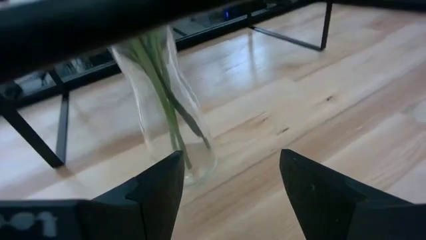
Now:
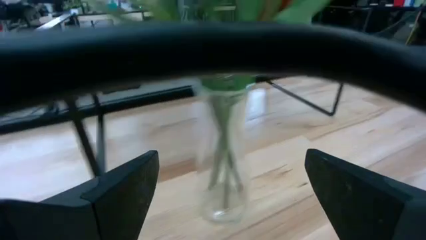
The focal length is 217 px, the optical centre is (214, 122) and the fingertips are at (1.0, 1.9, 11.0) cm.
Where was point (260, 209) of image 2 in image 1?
[230, 165]
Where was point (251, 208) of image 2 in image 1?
[219, 166]
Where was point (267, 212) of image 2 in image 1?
[239, 167]
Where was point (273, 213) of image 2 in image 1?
[245, 168]
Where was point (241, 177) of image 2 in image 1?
[205, 135]
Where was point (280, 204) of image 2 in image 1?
[254, 156]
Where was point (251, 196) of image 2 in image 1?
[219, 153]
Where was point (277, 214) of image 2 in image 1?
[250, 168]
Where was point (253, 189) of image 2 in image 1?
[224, 144]
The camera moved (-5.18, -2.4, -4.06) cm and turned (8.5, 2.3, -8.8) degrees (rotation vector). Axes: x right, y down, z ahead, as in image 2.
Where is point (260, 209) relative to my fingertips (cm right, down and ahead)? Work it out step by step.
Match in image 1: (230, 165)
Lens distortion: small
With the camera's turn undone = (230, 165) rotated by (-8.5, -2.3, 8.8) degrees = (212, 201)
Disparity in x = 212 - 260 = -48 px
Pixels from centre = 212 - 214 = -2 px
Depth = (focal length × move right - pixels from centre × move ahead) / disparity = (217 × (-5.18) - (-2) × (-4.06)) / (-48) = (-1124.06 - 8.12) / (-48) = -1132.18 / (-48) = 23.6 cm
Right of the camera = (x - centre x) × depth / focal length = (260 - 214) × 23.6 / 217 = 5.0 cm
Down from the camera = (y - centre y) × depth / focal length = (209 - 122) × 23.6 / 217 = 9.5 cm
Offset = (right, down, depth) - fingertips = (5.0, 9.5, 23.6) - (1.0, 1.9, 11.0) = (4.0, 7.6, 12.6) cm
Would closing now pinch that exact spot? no
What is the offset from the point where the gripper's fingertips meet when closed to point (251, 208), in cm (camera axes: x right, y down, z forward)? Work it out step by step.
Match in image 1: (219, 166)
Lens distortion: small
With the camera's turn undone = (219, 166) rotated by (-8.5, -2.3, 8.8) degrees = (201, 200)
Disparity in x = 201 - 251 = -50 px
Pixels from centre = 201 - 214 = -13 px
Depth = (focal length × move right - pixels from centre × move ahead) / disparity = (217 × (-5.18) - (-13) × (-4.06)) / (-50) = (-1124.06 - 52.78) / (-50) = -1176.84 / (-50) = 23.5 cm
Right of the camera ≈ 4.1 cm
Down from the camera ≈ 9.4 cm
Offset = (right, down, depth) - fingertips = (4.1, 9.4, 23.5) - (1.0, 1.9, 11.0) = (3.1, 7.5, 12.5) cm
Would closing now pinch that exact spot? no
